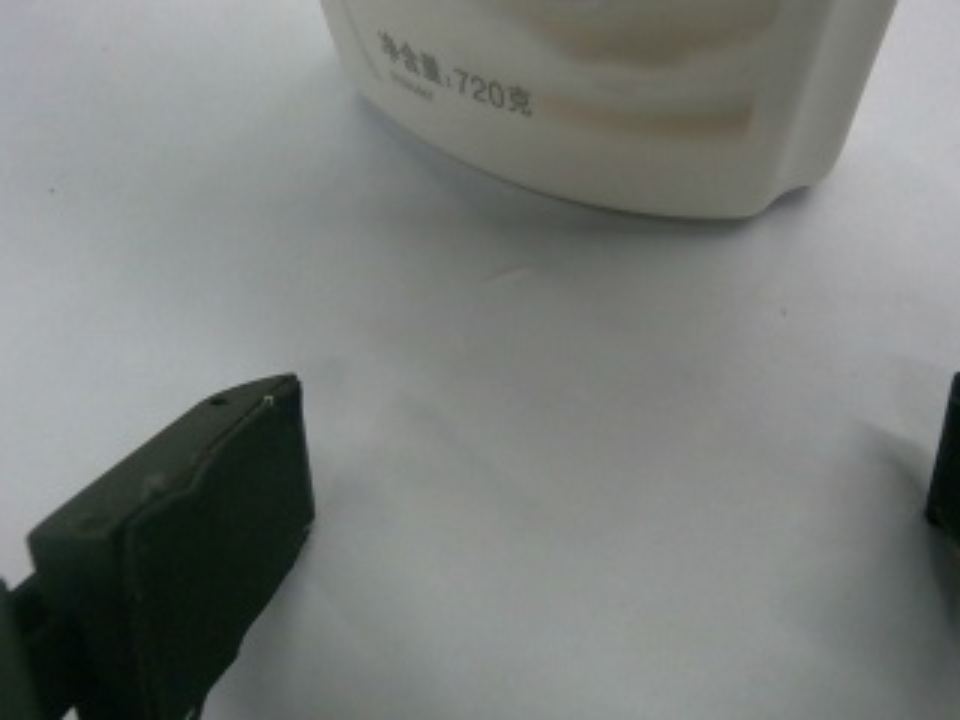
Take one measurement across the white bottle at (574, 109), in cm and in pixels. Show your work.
True size: about 8.4 cm
Edges: (382, 109), (853, 109)
Size in the image = 853 - 382 = 471 px
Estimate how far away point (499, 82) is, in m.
0.099
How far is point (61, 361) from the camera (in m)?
0.110
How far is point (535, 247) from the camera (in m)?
0.119
